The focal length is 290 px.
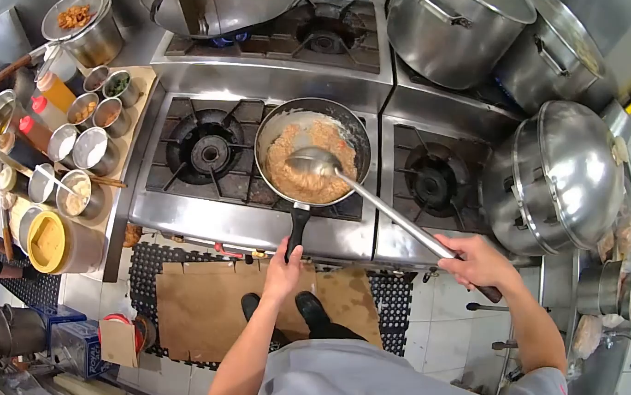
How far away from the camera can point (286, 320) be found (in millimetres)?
1217

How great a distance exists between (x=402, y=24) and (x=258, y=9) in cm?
61.9

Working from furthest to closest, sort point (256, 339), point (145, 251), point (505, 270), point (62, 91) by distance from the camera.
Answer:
point (145, 251) → point (62, 91) → point (256, 339) → point (505, 270)

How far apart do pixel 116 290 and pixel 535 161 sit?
1813 mm

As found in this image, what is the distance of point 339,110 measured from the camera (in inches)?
28.49

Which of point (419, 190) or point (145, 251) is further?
point (145, 251)

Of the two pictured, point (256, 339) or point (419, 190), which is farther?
point (419, 190)

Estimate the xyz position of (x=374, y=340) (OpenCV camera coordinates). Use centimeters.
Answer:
(31.9, 72.3, 130.2)

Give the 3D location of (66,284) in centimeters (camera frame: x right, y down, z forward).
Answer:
(-141.8, 55.2, 113.1)

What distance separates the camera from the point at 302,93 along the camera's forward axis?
0.85m

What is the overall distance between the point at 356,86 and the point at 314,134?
22.9 centimetres

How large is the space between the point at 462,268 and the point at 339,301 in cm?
104.3

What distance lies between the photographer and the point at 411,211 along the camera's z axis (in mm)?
754

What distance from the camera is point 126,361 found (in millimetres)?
900

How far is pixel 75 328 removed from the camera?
0.88 m

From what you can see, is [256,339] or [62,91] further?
[62,91]

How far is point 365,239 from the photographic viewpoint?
74.1cm

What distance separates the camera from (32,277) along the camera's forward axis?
3.508 feet

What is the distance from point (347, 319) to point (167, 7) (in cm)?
151.6

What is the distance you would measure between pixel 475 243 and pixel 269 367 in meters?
0.42

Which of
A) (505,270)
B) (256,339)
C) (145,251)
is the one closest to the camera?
(505,270)

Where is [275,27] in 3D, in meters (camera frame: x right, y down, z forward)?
(-0.105, -0.496, 0.725)

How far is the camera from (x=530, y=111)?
2.446ft
